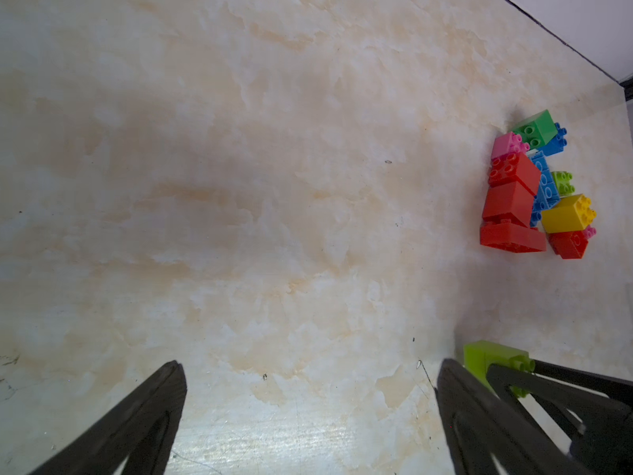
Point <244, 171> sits 201 mm from the camera.
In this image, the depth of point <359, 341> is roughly 227 mm.
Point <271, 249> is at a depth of 203 mm.
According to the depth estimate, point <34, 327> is 142 mm from the camera.
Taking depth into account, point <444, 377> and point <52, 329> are 200 mm apart.
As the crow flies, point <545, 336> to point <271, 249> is 352 mm.
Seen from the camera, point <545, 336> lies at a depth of 335 mm.
